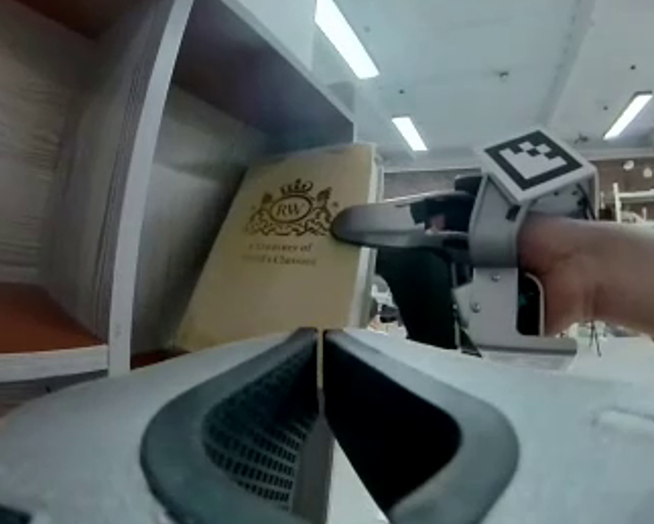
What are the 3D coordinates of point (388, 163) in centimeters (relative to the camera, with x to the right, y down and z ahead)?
(107.5, -165.2, 497.3)

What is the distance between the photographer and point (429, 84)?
2806 mm

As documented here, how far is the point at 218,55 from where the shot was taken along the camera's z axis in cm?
20.6

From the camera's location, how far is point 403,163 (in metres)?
4.911

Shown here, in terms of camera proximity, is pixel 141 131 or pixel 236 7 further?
pixel 236 7

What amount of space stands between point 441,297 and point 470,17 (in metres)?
2.615

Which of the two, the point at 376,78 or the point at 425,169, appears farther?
the point at 425,169

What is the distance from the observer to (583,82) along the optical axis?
213.9cm

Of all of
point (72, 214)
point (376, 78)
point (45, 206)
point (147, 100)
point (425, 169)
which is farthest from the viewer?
point (425, 169)

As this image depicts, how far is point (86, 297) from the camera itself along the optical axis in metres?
0.136

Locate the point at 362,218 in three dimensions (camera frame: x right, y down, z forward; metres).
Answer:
(0.027, -0.032, 0.228)

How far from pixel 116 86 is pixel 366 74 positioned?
2360mm

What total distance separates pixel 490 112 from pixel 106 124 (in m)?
4.244

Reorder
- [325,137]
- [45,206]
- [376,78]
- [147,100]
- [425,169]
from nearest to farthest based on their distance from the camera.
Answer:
[147,100] < [45,206] < [325,137] < [376,78] < [425,169]

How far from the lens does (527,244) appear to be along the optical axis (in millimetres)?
171

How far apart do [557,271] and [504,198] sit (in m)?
0.056

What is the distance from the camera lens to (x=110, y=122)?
5.27 inches

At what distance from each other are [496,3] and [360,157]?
8.139 ft

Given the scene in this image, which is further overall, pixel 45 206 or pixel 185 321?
pixel 185 321

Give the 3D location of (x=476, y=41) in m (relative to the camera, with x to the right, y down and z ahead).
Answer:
(1.323, -1.812, 2.019)

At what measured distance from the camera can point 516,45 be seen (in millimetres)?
1989

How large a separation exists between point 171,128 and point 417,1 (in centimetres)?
235.9

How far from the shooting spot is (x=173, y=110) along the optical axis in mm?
258
